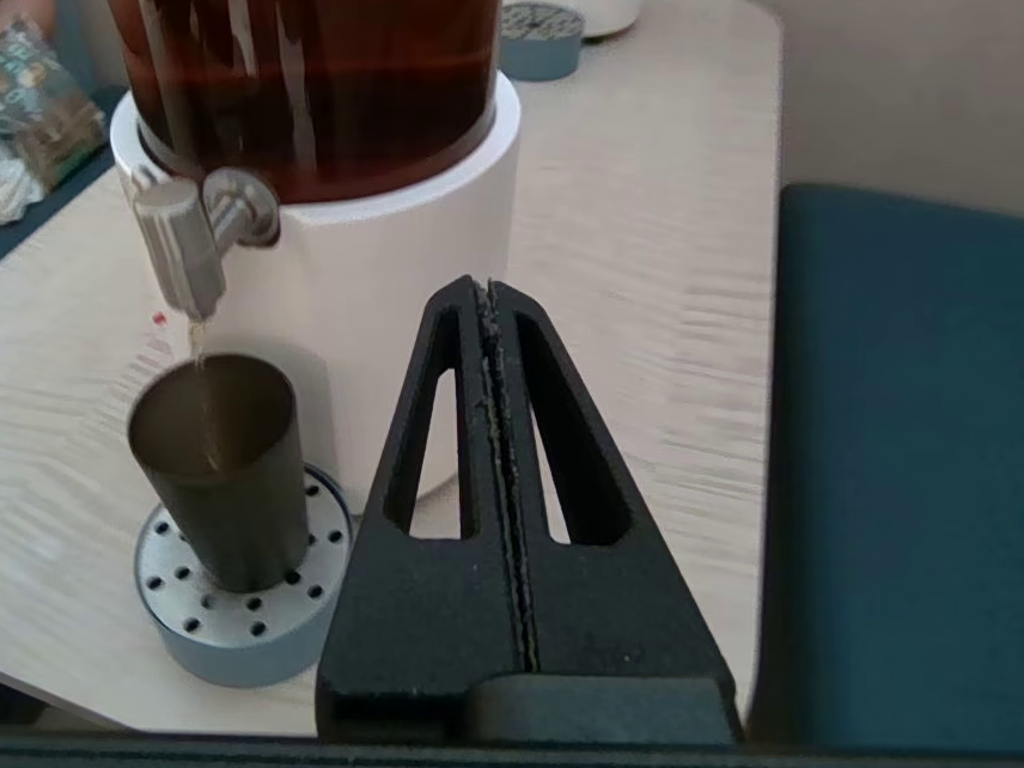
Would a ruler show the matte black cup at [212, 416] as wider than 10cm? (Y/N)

N.

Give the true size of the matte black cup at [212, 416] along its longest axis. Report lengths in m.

0.122

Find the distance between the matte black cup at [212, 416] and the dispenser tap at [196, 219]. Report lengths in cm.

12.6

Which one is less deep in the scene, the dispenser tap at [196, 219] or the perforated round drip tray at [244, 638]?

dispenser tap

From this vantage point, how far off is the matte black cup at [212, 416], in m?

0.384

